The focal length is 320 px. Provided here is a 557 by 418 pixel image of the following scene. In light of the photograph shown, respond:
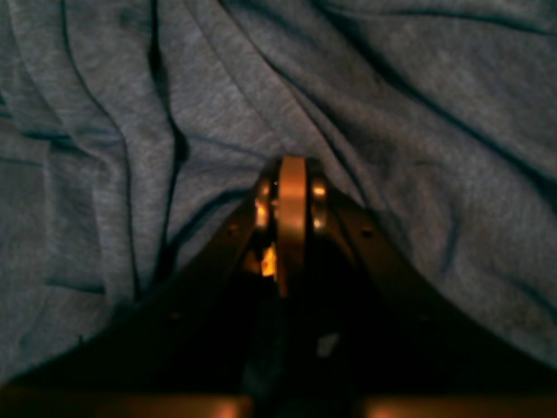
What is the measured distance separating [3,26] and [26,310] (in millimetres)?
108

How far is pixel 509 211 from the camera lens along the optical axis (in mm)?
109

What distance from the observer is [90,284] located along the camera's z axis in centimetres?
12.7

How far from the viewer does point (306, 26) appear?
0.381ft

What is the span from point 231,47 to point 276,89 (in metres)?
0.023

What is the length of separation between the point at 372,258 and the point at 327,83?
0.072 meters

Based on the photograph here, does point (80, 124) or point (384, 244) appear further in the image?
point (80, 124)

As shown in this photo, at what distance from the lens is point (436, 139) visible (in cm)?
11.2

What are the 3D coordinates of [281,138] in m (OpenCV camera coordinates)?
(0.001, -0.027, 0.120)

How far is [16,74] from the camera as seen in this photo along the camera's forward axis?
0.119 meters

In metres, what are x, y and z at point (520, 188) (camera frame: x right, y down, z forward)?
(0.087, -0.007, 0.108)

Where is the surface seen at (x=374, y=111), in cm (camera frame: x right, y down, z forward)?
(3.5, -3.6, 11.4)

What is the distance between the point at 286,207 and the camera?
94 mm

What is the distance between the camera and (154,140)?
116 millimetres

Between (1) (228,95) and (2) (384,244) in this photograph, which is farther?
(1) (228,95)

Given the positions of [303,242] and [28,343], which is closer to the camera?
[303,242]

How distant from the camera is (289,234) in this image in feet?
0.307

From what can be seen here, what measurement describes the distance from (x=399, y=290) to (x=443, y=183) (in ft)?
0.220

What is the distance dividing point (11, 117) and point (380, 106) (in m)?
0.141

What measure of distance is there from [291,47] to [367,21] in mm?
29

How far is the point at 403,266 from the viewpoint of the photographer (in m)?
0.070
